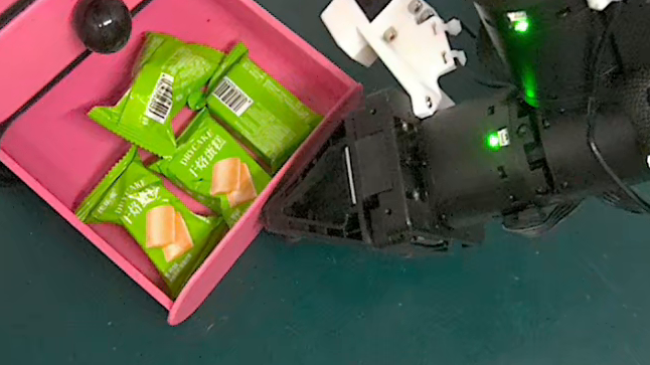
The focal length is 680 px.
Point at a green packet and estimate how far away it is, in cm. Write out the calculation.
Position in the image: (130, 198)
Opposite edges: (103, 179), (198, 263)
Size in the image = √((198 − 103)² + (263 − 179)²) = 127 px
Actual size ≈ 7.3 cm
Depth = focal length × actual size / size in the image = 680 × 7.3 / 127 = 39.1 cm
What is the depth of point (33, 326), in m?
0.408
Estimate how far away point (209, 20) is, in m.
0.426
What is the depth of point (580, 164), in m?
0.262
